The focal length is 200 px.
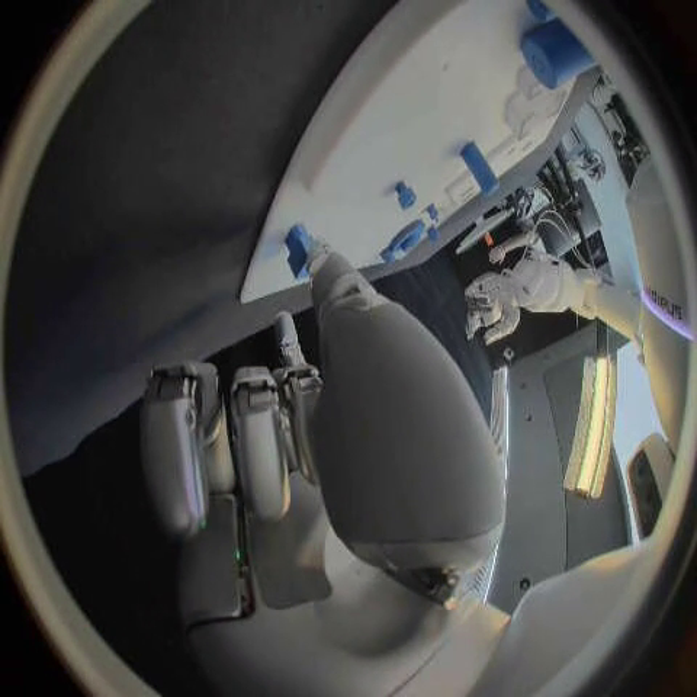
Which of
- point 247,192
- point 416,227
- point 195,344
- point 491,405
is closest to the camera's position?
point 247,192

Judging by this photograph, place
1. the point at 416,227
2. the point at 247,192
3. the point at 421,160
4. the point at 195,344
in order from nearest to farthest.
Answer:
the point at 247,192 → the point at 421,160 → the point at 195,344 → the point at 416,227

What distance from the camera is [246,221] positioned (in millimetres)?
98

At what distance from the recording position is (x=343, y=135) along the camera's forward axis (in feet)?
0.218

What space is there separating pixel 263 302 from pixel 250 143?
16.3 cm

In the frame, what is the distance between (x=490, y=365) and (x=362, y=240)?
2918mm

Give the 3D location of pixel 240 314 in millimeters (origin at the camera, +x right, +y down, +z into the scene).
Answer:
(-116, -30, 198)

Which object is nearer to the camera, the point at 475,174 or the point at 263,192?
the point at 263,192

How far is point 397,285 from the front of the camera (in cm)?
139.3

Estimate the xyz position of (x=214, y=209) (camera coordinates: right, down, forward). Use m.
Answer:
(-0.066, -0.056, 0.077)

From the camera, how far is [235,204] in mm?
83

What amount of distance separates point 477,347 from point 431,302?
102.1 centimetres

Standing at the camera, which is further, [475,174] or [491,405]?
[491,405]

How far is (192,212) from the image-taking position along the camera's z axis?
2.69 inches

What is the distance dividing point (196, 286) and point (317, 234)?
0.321 ft

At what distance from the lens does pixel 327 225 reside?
0.145m

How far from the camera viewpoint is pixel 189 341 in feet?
0.539

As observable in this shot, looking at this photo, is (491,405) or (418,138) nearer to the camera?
(418,138)

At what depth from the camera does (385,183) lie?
0.119 meters

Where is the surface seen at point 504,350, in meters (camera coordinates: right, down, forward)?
(2.470, 0.034, 2.427)

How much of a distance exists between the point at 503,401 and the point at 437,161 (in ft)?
8.736

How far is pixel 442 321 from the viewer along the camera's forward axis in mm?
1663
